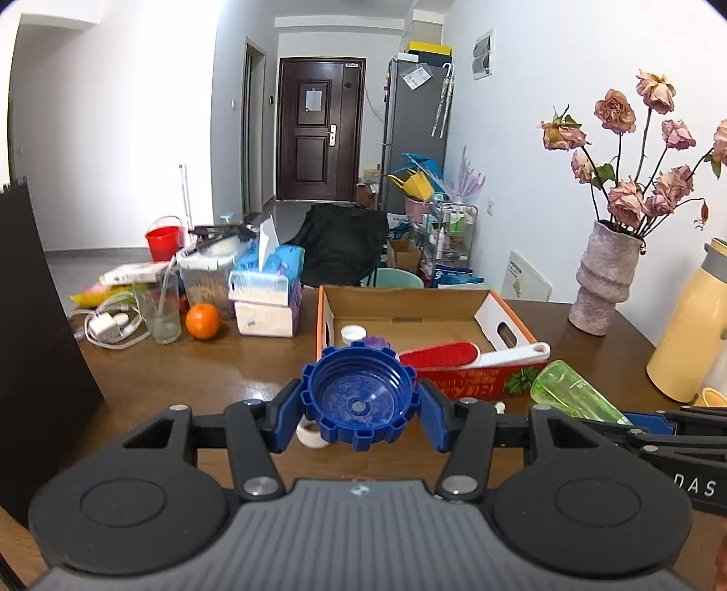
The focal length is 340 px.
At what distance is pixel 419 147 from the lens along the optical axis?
9.308 feet

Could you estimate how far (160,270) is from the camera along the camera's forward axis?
22.75 inches

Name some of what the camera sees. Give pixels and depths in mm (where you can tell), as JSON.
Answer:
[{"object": "box", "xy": [409, 310], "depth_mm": 631}, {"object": "big blue ribbed cap", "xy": [358, 393], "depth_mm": 151}, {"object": "yellow jug", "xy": [690, 328]}, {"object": "glass", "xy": [160, 310]}, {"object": "white lid", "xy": [352, 332]}, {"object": "green bottle", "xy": [572, 393]}]

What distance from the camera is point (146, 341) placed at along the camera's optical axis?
521mm

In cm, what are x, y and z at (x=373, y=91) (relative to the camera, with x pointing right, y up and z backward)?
(15.0, 286.0, -396.0)

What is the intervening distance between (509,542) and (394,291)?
572mm

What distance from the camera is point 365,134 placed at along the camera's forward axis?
14.033 ft

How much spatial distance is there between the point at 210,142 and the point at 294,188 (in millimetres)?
2353

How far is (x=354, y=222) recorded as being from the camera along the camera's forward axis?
1807mm

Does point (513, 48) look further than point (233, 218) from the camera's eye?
No

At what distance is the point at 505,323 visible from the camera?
1.860 feet

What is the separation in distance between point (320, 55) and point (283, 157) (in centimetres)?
156.1

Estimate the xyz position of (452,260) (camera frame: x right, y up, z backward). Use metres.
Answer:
(0.595, 0.285, -2.182)

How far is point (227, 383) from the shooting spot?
45.9cm

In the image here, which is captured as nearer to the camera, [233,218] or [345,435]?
[345,435]

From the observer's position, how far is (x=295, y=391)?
0.427 ft

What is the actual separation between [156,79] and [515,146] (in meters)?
2.740

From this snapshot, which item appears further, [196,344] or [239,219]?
[239,219]
